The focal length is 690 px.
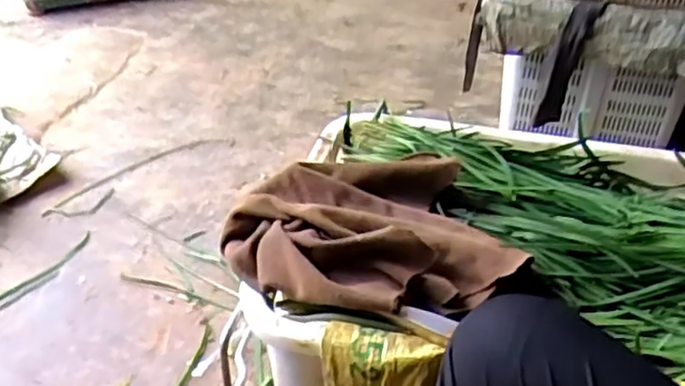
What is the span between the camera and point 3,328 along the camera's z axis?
119.5 centimetres

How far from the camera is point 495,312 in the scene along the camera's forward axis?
1.814 ft

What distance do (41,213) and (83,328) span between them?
1.122 feet

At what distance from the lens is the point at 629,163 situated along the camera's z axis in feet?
3.270

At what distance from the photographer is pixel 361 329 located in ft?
2.208

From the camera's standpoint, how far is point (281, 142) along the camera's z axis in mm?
1654

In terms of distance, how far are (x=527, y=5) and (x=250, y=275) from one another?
1044mm

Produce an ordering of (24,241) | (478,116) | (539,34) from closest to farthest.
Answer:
(24,241) < (539,34) < (478,116)

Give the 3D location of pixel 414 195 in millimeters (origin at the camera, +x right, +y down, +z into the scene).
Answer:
(89, 3, 849)

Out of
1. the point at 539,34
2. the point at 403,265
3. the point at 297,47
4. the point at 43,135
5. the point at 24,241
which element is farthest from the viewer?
the point at 297,47

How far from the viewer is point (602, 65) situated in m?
1.535

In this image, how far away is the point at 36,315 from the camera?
121.5 centimetres

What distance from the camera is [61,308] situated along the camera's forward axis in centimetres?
122.9

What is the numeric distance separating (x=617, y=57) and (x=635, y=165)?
60.5 centimetres

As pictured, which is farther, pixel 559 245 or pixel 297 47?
pixel 297 47

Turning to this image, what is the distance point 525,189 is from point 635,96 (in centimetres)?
82.8

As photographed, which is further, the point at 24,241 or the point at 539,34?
the point at 539,34

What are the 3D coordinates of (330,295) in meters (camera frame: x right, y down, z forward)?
(-0.012, 0.101, 0.677)

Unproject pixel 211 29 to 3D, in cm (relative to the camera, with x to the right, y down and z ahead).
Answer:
(-41.5, -51.8, 227.2)

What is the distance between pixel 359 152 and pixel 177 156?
0.765 meters

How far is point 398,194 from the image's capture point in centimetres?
83.8

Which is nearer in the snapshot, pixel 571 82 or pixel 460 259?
pixel 460 259

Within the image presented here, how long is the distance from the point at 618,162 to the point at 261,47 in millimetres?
1408
